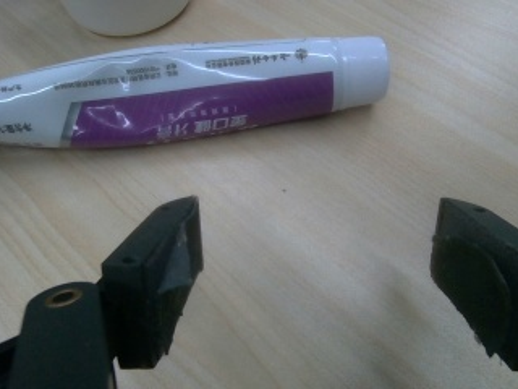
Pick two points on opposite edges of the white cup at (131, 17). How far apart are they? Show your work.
True size ≈ 5.5 cm
Opposite edges: (72, 17), (174, 17)
Size in the image = 174 - 72 = 102 px
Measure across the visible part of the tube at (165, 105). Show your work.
True size ≈ 3.7 cm
Opposite edges: (159, 48), (169, 141)
Size in the image = sqrt((169 - 159)^2 + (141 - 48)^2) = 94 px
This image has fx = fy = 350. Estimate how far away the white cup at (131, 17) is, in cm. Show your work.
Distance from the camera = focal length * true size / size in the image = 350 * 5.5 / 102 = 18.9 cm
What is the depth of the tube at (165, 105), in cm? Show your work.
Distance from the camera = focal length * true size / size in the image = 350 * 3.7 / 94 = 13.8 cm
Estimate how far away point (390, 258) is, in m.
0.131
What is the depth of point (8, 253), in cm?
13.7
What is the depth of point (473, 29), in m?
0.186
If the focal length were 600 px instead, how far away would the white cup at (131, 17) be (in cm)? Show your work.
Distance from the camera = focal length * true size / size in the image = 600 * 5.5 / 102 = 32.4 cm
